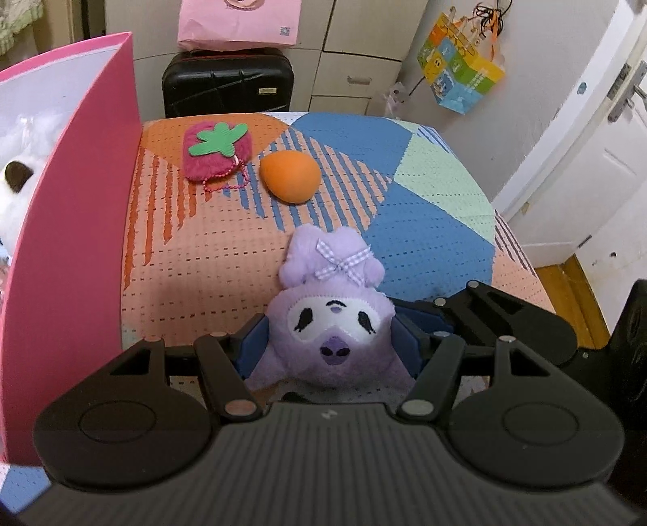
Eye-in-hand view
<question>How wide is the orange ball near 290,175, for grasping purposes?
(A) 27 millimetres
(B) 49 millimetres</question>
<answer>(B) 49 millimetres</answer>
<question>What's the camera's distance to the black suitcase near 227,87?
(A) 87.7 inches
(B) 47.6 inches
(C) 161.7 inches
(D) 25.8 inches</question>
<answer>(D) 25.8 inches</answer>
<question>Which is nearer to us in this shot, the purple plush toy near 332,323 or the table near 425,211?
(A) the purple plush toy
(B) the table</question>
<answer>(A) the purple plush toy</answer>
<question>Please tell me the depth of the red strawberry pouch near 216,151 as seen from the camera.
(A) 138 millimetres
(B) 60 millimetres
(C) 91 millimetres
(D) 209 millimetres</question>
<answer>(D) 209 millimetres</answer>
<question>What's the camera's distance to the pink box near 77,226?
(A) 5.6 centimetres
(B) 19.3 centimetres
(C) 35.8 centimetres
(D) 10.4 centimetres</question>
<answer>(D) 10.4 centimetres</answer>
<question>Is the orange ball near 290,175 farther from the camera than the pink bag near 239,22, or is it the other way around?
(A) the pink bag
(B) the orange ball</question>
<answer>(A) the pink bag</answer>
